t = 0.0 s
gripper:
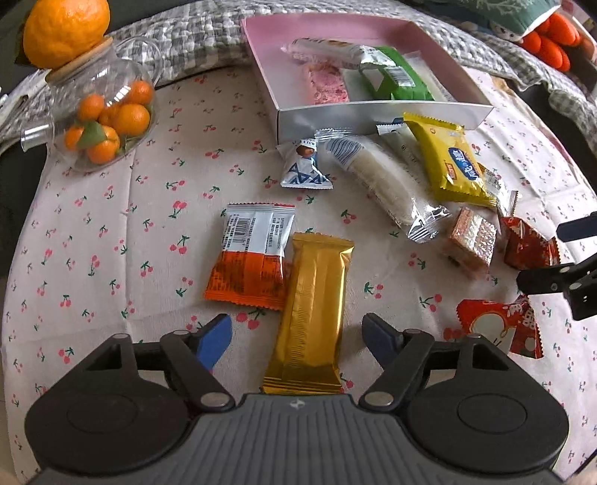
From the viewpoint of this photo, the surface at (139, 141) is 25.4 cm away.
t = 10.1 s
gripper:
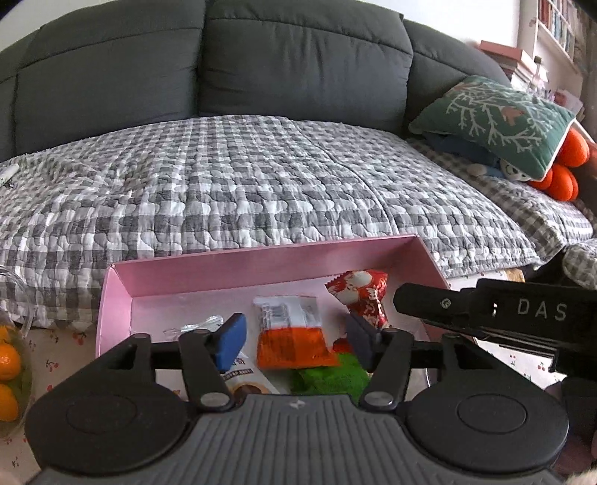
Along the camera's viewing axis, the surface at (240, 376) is 13.7 cm out.
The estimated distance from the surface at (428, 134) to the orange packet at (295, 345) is 72.3 cm.
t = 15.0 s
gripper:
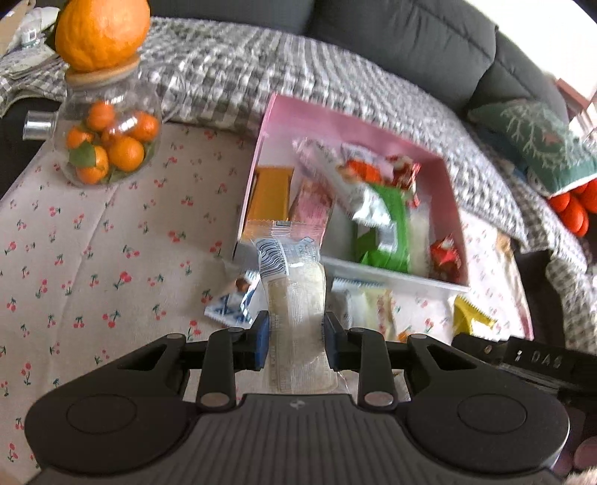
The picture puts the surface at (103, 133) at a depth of 22.1 cm.
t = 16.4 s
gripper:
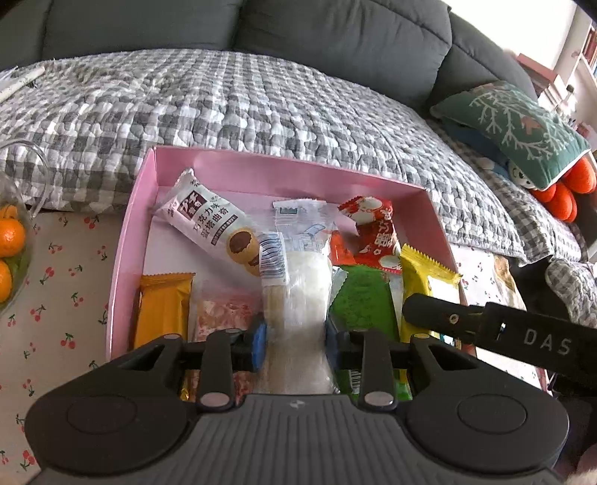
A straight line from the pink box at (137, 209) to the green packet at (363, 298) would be 15.8 cm long.
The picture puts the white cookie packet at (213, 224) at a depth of 17.5 cm.
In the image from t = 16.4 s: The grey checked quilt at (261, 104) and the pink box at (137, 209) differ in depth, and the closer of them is the pink box.
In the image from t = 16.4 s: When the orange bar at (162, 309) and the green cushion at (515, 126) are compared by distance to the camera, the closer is the orange bar.
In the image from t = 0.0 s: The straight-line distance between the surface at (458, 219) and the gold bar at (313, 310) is 11.7 cm.
